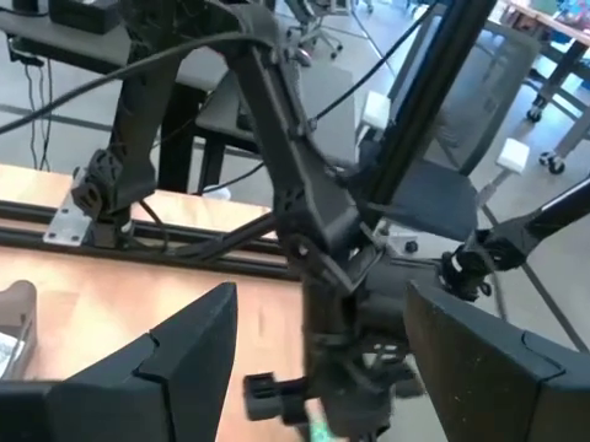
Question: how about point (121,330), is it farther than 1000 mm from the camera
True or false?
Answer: False

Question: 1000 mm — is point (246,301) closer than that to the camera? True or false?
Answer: True

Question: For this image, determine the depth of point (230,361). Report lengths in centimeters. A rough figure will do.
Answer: 9 cm

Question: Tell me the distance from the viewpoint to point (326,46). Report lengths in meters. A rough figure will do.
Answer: 4.13 m

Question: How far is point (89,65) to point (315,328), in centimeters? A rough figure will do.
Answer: 74 cm

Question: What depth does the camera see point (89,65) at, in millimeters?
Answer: 789 mm

